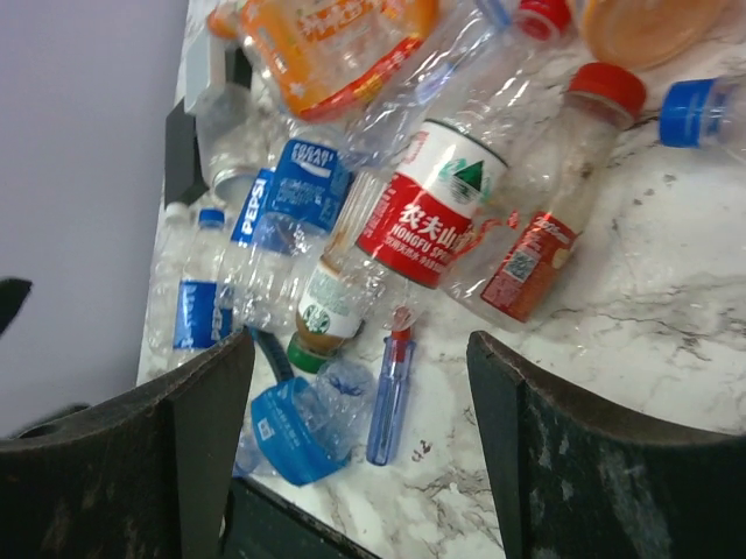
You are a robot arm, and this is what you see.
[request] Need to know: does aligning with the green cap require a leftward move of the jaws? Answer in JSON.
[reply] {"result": true}
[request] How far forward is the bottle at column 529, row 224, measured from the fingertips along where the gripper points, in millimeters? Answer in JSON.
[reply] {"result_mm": 96}
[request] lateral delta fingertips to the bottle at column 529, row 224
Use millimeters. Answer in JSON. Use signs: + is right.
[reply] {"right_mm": 87}
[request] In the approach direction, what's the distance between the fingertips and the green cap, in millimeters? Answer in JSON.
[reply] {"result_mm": 113}
